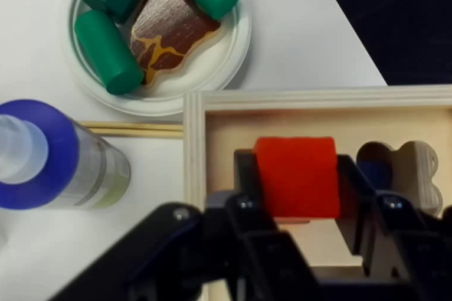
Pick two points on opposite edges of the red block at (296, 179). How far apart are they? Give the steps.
Real size ≈ 3.0 cm
Edge pixels: (296, 137), (296, 217)
Apparent size = 217 - 137 = 80 px
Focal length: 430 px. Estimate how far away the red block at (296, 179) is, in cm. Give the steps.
Distance from the camera = focal length × real size / apparent size = 430 × 3.0 / 80 = 16.1 cm
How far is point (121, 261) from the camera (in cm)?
9.9
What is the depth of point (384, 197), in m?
0.129
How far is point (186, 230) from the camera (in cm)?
11.3
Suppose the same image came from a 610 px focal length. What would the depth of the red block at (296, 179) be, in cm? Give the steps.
Distance from the camera = focal length × real size / apparent size = 610 × 3.0 / 80 = 22.9 cm
